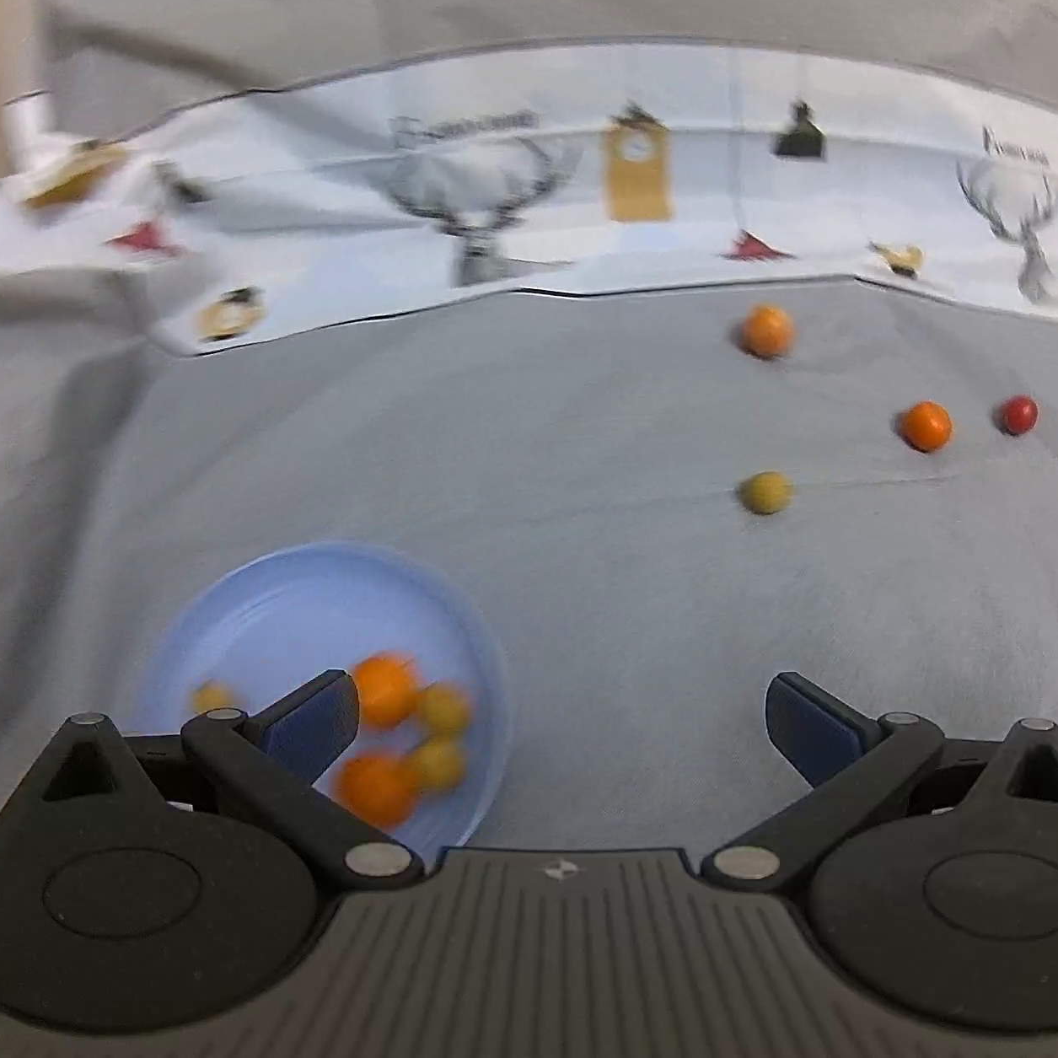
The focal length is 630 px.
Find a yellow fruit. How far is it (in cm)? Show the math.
Position in the image: (766, 491)
Edges: (739, 502), (792, 485)
Apparent span = √((792 - 739)² + (502 - 485)²) = 56 px
Real span ≈ 3.5 cm
Distance from the camera = focal length × real span / apparent span = 630 × 3.5 / 56 = 39.4 cm
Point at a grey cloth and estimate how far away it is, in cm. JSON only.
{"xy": [585, 468], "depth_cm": 39.6}
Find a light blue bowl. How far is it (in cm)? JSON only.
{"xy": [248, 604], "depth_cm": 31.7}
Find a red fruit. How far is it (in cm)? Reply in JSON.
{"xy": [1017, 416], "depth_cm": 40.7}
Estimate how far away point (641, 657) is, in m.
0.32
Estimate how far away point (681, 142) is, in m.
0.51
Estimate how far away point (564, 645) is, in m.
0.33
